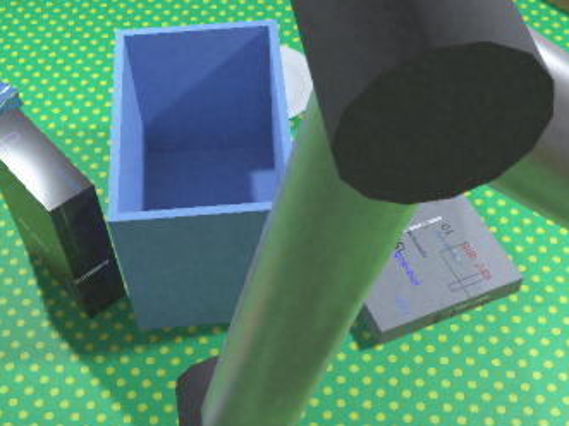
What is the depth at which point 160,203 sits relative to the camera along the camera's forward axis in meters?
1.17

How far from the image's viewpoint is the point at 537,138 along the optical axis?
412mm

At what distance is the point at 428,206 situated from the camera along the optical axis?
112.2 cm

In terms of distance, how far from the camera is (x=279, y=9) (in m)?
1.42

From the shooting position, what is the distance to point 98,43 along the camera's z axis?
1.38m

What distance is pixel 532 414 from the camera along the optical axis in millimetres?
973

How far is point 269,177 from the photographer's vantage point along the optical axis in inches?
47.05

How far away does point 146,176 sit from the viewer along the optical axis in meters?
1.18

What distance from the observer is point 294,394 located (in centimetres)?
62.6
